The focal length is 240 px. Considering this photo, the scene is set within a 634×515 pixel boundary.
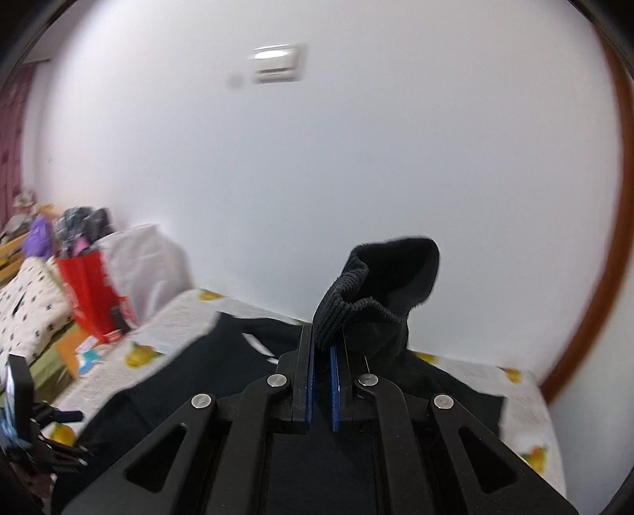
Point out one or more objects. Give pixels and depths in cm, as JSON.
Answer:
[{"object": "shirt", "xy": [190, 388], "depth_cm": 28.6}]

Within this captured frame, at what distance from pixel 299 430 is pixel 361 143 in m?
0.40

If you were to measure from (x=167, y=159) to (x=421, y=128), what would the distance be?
551mm

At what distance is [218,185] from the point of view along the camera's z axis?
0.46 m

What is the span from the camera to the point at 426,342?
0.48 meters

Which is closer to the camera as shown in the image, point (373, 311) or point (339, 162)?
point (373, 311)

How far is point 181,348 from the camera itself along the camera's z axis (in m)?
0.37

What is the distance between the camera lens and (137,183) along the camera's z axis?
515 mm

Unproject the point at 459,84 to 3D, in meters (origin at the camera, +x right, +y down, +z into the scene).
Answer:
(0.234, -0.311, 0.273)

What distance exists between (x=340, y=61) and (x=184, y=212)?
464 millimetres

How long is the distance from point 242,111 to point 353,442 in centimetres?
58.0

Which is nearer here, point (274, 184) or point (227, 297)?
point (274, 184)

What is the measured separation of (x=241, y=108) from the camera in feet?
1.25

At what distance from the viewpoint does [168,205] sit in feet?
1.68

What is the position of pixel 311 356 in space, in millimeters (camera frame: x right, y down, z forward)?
(-4, 35, 95)

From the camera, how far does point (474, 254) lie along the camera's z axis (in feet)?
1.26

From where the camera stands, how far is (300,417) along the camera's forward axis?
2.44 inches
